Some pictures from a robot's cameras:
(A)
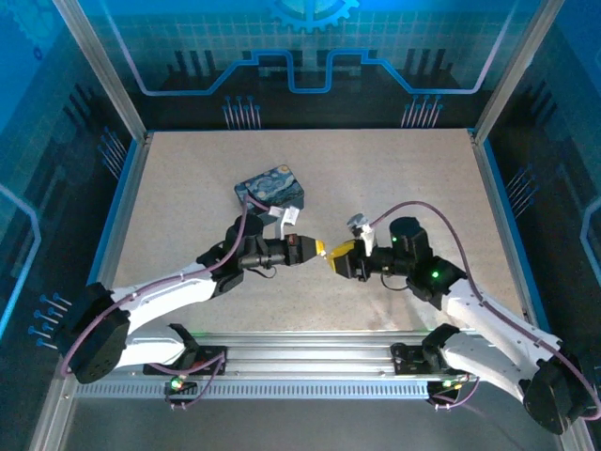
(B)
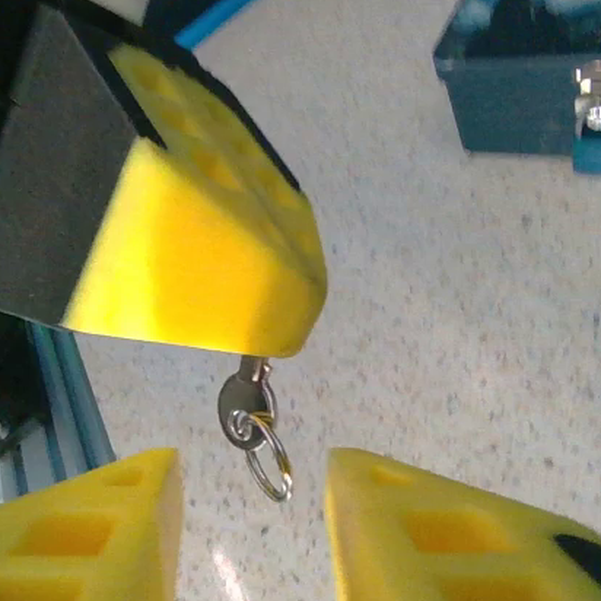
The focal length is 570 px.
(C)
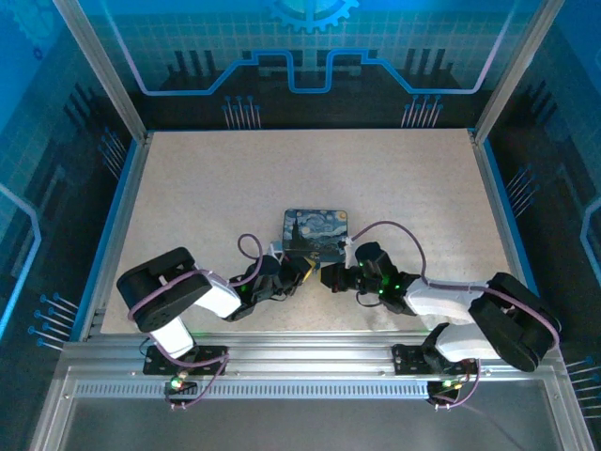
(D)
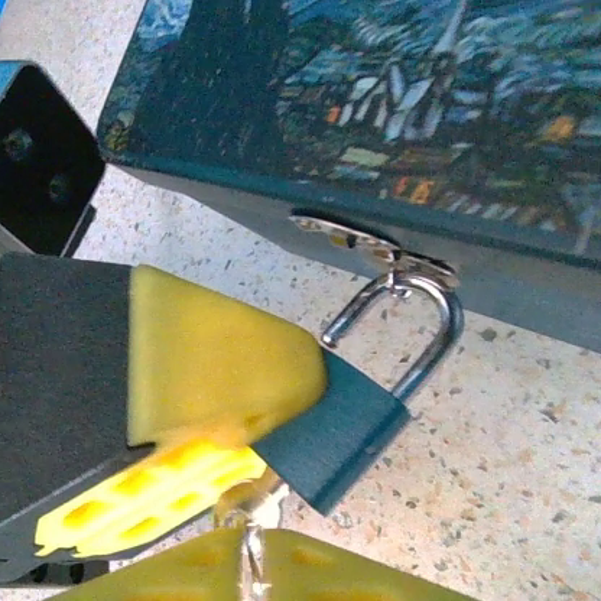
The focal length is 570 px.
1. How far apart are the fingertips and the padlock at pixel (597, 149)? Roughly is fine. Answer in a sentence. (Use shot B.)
The padlock at pixel (597, 149) lies roughly 0.30 m from the fingertips.
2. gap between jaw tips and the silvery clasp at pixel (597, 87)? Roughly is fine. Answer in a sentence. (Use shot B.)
The gap between the jaw tips and the silvery clasp at pixel (597, 87) is about 0.28 m.
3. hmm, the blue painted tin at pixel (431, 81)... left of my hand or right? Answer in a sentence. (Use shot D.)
The side of the gripper that the blue painted tin at pixel (431, 81) is on is the right.
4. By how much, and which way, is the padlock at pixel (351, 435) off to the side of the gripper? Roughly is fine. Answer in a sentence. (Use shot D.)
The lateral offset of the padlock at pixel (351, 435) from the gripper fingertips is 0.02 m to the right.
